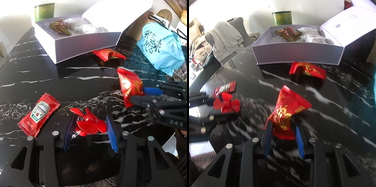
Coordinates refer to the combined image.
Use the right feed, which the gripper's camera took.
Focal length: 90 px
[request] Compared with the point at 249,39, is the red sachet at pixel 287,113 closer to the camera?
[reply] Yes.
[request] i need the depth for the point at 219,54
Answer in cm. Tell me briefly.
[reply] Relative to the camera, the point at 219,54 sits at a depth of 61.0 centimetres.
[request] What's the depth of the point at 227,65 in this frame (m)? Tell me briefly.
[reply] The range from the camera to the point at 227,65 is 0.276 metres.
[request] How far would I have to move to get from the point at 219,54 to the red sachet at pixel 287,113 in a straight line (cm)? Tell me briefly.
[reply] Going straight from the point at 219,54 to the red sachet at pixel 287,113 covers 87.3 centimetres.
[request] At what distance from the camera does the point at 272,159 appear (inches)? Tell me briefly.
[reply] Measured from the camera, the point at 272,159 is 4.0 inches away.
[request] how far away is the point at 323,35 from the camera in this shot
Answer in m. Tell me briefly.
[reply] In this image, the depth of the point at 323,35 is roughly 0.261 metres.
